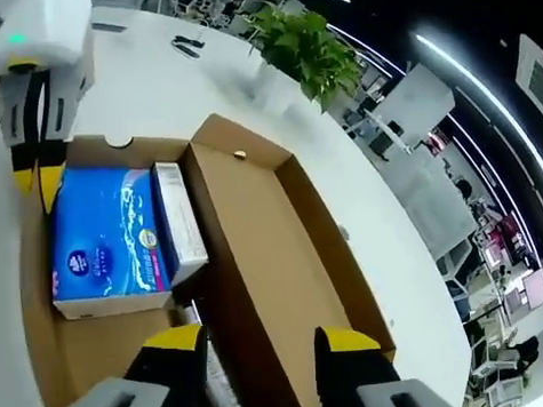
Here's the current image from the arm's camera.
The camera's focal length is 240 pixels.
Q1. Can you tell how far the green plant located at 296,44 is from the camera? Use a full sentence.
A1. Seen from the camera, the green plant located at 296,44 lies at a depth of 467 millimetres.

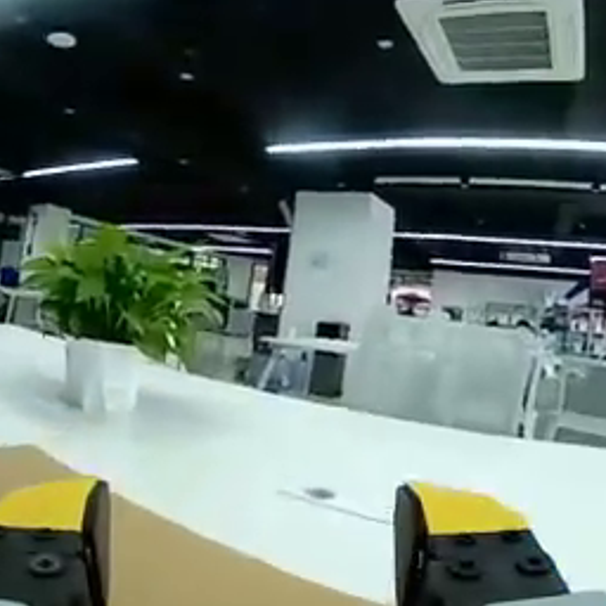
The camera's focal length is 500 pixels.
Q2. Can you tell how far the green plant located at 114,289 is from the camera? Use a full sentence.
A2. Seen from the camera, the green plant located at 114,289 lies at a depth of 809 millimetres.

